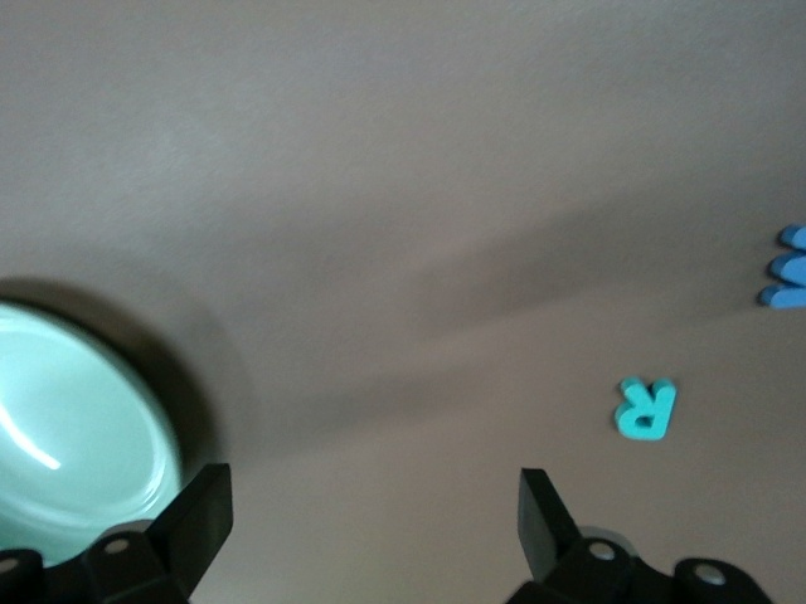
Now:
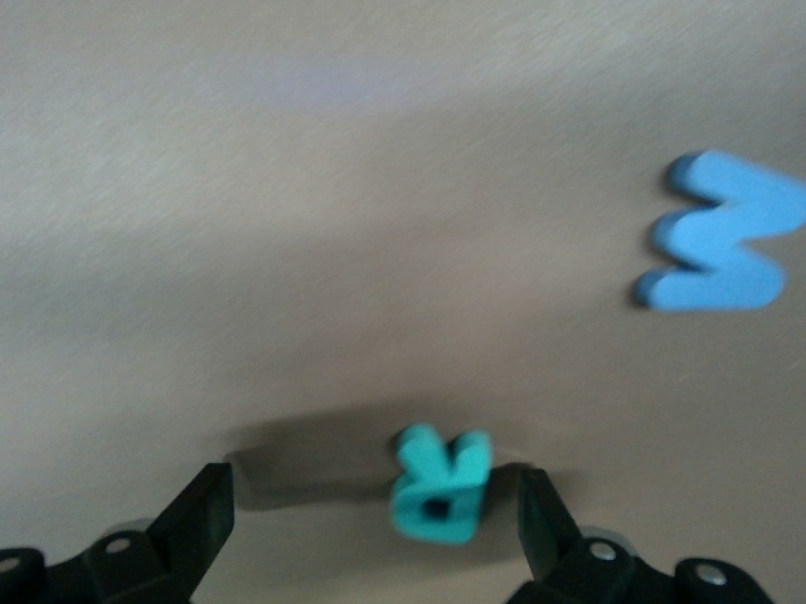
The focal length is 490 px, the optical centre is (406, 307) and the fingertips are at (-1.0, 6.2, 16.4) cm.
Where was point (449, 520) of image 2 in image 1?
[651, 427]
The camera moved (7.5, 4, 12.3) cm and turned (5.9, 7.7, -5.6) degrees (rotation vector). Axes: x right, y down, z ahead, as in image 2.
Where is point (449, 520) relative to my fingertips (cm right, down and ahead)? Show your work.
In image 1: (651, 427)
Lens distortion: small
With the camera's turn undone = (651, 427) rotated by (-5.9, -7.7, 5.6) degrees = (565, 494)
Parallax in x = 565 - 449 = 116 px
Pixels from centre = 565 - 406 = 159 px
Depth = (focal length × move right - pixels from centre × move ahead) / parallax = (490 × 7.5 - 159 × 12.3) / 116 = (3675 - 1955.7) / 116 = 1719.3 / 116 = 14.8 cm
Right of the camera = (x - centre x) × depth / focal length = (449 - 406) × 14.8 / 490 = 1.3 cm
Down from the camera = (y - centre y) × depth / focal length = (520 - 307) × 14.8 / 490 = 6.4 cm
Offset = (right, down, depth) - fingertips = (1.3, 6.4, 14.8) - (-1.0, 6.2, 16.4) = (2.3, 0.2, -1.6) cm
Between the fingers? maybe
